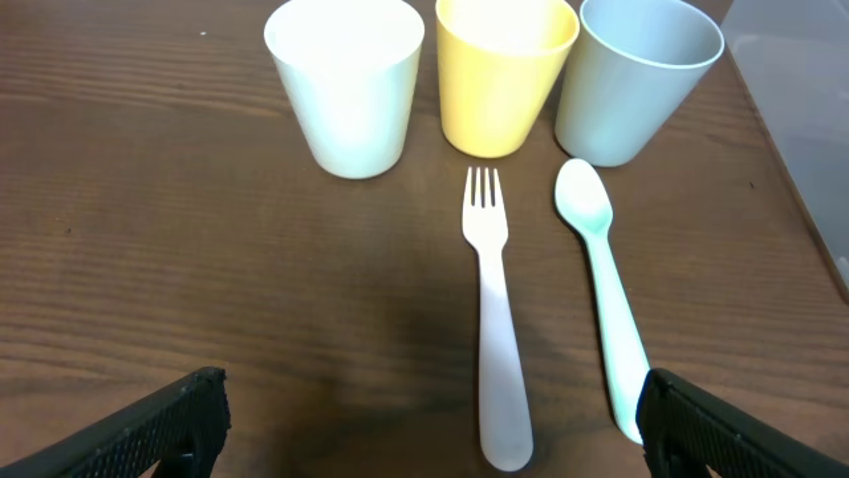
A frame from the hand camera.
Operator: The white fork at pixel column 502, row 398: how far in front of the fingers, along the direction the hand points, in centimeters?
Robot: 7.1 cm
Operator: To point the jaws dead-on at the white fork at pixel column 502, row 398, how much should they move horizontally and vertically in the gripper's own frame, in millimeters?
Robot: right: 34 mm, then down: 76 mm
